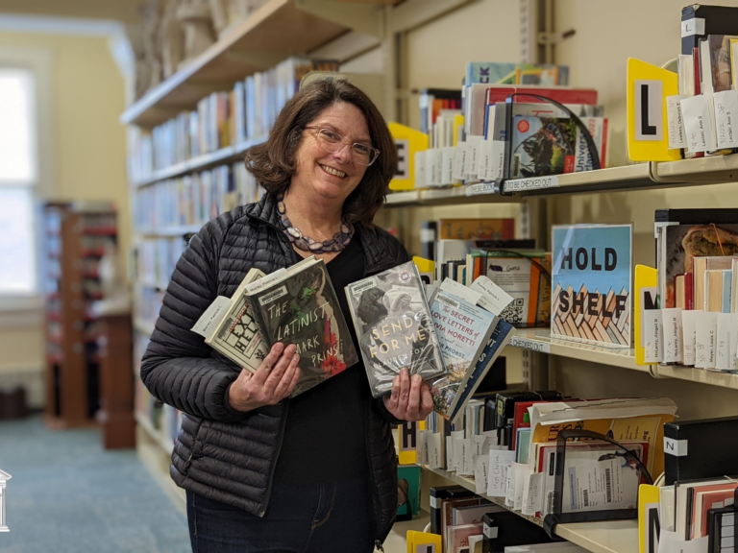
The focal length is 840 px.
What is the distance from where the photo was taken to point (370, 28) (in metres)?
3.36

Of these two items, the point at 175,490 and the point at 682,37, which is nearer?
the point at 682,37

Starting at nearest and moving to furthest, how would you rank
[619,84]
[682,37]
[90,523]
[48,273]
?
[682,37] → [619,84] → [90,523] → [48,273]

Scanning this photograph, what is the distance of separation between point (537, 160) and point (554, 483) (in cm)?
80

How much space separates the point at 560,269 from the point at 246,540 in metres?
1.02

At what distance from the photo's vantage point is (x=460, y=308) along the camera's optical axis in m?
1.73

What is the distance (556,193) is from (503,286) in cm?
33

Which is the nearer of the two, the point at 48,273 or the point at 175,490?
the point at 175,490

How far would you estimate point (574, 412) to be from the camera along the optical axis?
1.93 metres

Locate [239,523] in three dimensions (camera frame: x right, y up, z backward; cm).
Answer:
(-26, -49, -170)

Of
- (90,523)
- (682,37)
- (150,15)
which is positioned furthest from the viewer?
(150,15)

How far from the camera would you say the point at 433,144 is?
8.59 feet

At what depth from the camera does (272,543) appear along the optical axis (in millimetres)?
1683

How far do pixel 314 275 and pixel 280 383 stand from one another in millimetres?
223

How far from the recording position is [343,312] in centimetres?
175

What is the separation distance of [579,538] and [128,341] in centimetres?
494

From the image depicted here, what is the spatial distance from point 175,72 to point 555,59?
315 cm

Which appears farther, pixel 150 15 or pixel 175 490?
pixel 150 15

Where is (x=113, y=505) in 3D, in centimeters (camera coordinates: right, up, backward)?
(-145, -130, -485)

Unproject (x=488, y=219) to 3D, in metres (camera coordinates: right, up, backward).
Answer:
(0.38, 0.18, -2.70)

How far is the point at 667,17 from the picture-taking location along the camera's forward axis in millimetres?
2138

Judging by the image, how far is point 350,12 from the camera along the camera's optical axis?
329 centimetres

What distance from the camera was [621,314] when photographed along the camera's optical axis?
1.92m
